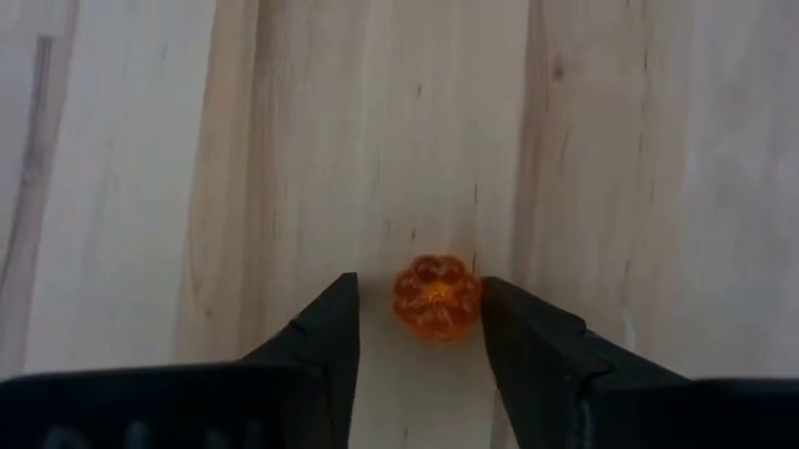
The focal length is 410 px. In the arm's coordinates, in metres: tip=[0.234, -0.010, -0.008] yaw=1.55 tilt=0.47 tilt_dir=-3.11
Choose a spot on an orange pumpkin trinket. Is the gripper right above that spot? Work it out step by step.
Orange pumpkin trinket: at (435, 297)
Going straight down, the gripper lands at: (439, 298)
Error right in the image: about -0.002 m
Error up in the image: about 0.001 m
Image right, in the arm's axes = (cos(yaw), sin(yaw)) = (cos(1.55), sin(1.55)) = (0.021, 1.000)
Image up, in the arm's axes = (-sin(yaw), cos(yaw)) = (-1.000, 0.021)
Move = error right * image right + error up * image up = -0.002 * (0.021, 1.000) + 0.001 * (-1.000, 0.021) = (-0.001, -0.002) m
New position = tip + move = (0.234, -0.010) + (-0.001, -0.002) = (0.233, -0.012) m
Distance to move = sqrt((-0.001)^2 + (-0.002)^2) = 0.002 m
Lined up (within 0.02 m)? 0.002 < 0.02, so yes
